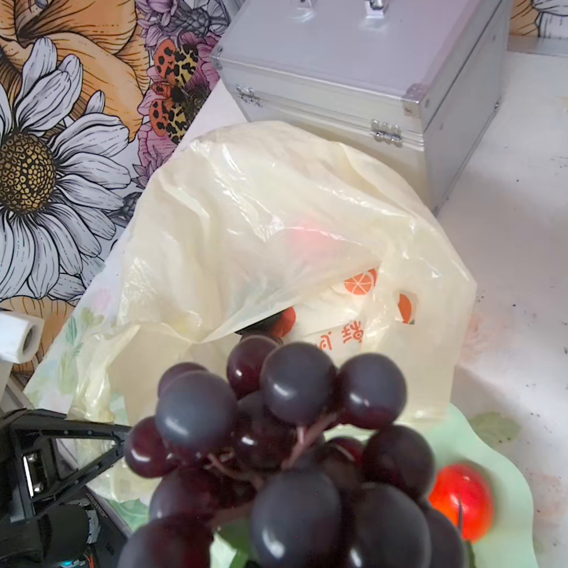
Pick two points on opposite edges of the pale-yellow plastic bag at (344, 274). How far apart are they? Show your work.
Actual span ≈ 31.0 cm
Opposite edges: (121, 271), (471, 276)
Span in the image = √((471 − 121)² + (276 − 271)²) = 350 px
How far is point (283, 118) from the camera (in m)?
0.421
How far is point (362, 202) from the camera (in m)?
0.311
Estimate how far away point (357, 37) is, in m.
0.333
